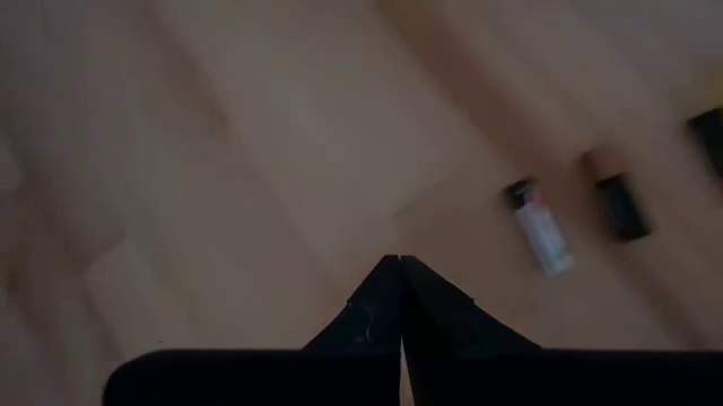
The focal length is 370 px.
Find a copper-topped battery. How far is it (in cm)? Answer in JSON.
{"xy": [603, 161], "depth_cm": 18.4}
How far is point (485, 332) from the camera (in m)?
0.061
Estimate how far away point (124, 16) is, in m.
0.246
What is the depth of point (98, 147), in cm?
24.0
